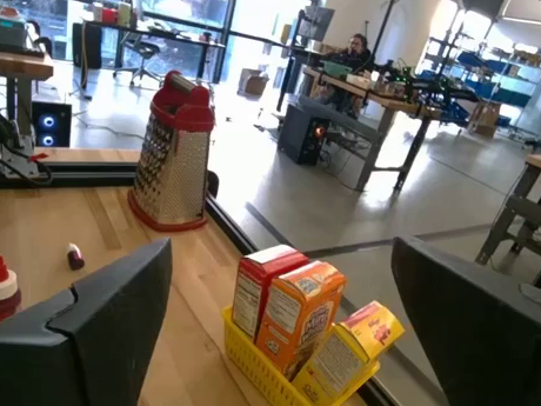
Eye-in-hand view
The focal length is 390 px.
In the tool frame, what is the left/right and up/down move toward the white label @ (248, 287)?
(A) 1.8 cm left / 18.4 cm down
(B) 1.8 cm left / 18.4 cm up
(A) 1.8 cm left / 18.4 cm down
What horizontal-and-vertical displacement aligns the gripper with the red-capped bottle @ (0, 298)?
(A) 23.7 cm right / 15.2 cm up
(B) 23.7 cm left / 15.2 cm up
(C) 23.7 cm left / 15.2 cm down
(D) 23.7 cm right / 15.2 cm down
(C) 23.7 cm left / 15.2 cm down
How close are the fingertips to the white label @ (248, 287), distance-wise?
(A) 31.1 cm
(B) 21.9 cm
(A) 31.1 cm
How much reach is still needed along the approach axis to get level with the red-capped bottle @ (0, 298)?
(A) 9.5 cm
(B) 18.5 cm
(B) 18.5 cm
